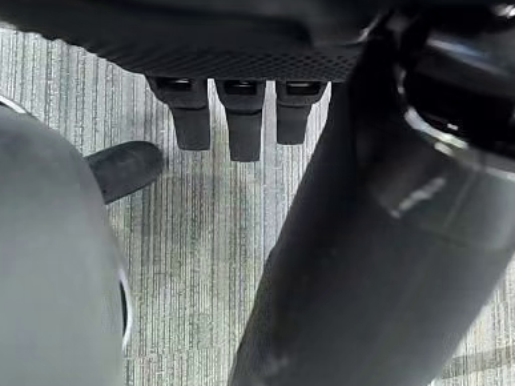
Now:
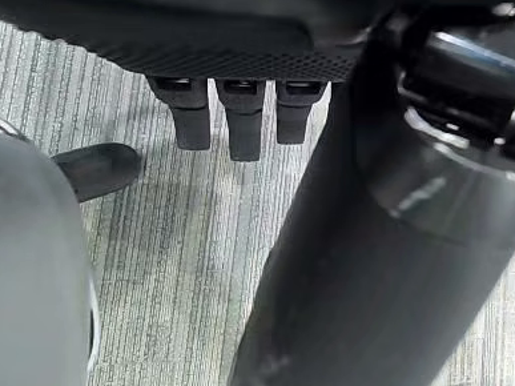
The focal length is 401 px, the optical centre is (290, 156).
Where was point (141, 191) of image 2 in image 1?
[167, 185]
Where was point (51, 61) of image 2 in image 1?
[64, 68]
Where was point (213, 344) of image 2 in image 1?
hidden
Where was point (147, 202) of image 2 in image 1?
[173, 196]
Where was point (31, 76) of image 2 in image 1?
[47, 84]
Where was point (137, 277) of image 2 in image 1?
[173, 269]
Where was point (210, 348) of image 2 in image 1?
hidden
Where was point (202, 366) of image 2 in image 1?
hidden
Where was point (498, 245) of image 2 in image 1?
on the gripper
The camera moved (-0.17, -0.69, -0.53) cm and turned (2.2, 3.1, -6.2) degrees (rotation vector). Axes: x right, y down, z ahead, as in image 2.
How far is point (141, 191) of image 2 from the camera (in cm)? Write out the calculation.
Match in image 1: (167, 185)
Lens distortion: small
Without the rotation = (167, 185) rotated by (-2.2, -3.1, 6.2) degrees = (139, 186)
Shift in y = 186 − 191 = -5 px, too small to triangulate
Estimated depth ≈ 61.1 cm
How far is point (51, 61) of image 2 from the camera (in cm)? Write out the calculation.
Match in image 1: (64, 68)
Lens distortion: small
Without the rotation = (64, 68) rotated by (-2.2, -3.1, 6.2) degrees = (47, 56)
Shift in y = 56 − 61 = -5 px, too small to triangulate
Estimated depth ≈ 57.1 cm
